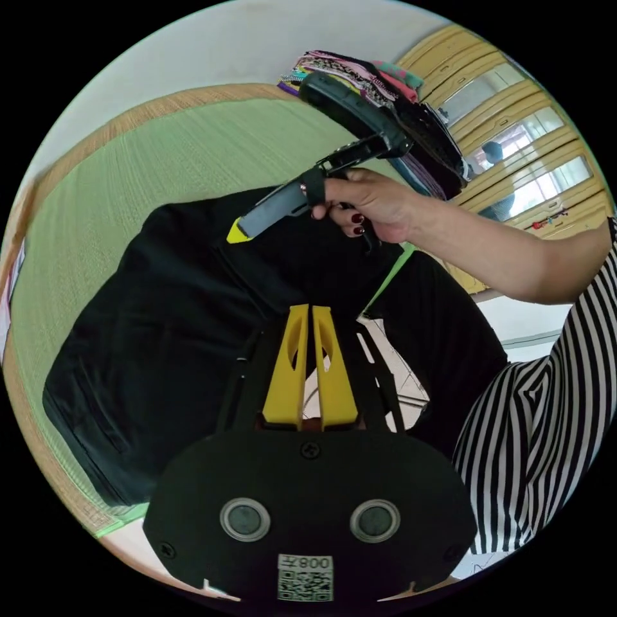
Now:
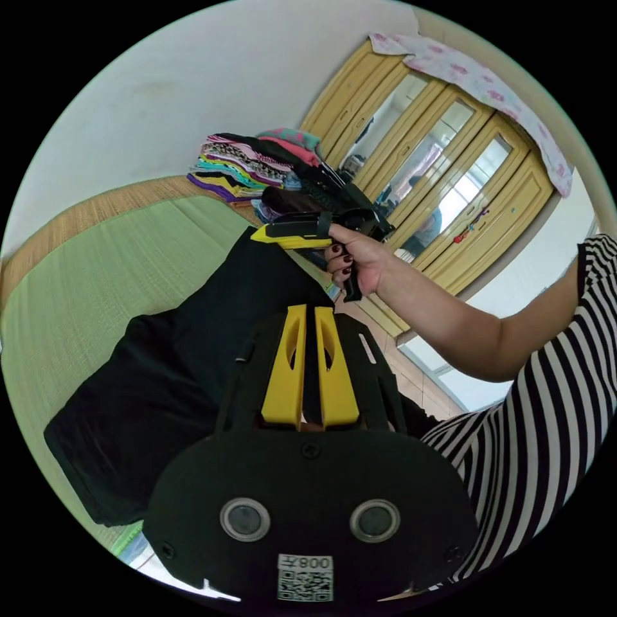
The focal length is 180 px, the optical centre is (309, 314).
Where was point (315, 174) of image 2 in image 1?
[417, 111]
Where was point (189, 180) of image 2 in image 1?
[280, 88]
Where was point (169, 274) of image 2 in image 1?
[286, 156]
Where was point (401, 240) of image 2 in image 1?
[483, 204]
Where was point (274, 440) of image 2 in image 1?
on the gripper
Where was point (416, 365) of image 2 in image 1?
hidden
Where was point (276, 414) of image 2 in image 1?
on the gripper
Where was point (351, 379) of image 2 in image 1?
on the gripper
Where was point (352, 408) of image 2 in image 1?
on the gripper
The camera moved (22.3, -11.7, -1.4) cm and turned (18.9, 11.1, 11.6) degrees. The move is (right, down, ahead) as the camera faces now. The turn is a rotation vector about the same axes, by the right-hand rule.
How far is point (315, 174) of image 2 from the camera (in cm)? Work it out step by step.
Same point in image 1: (417, 111)
Lens distortion: too large to triangulate
Depth by eye ~ 97.8 cm
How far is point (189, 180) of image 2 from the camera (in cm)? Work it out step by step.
Same point in image 1: (280, 88)
Lens distortion: too large to triangulate
Depth by eye ~ 75.0 cm
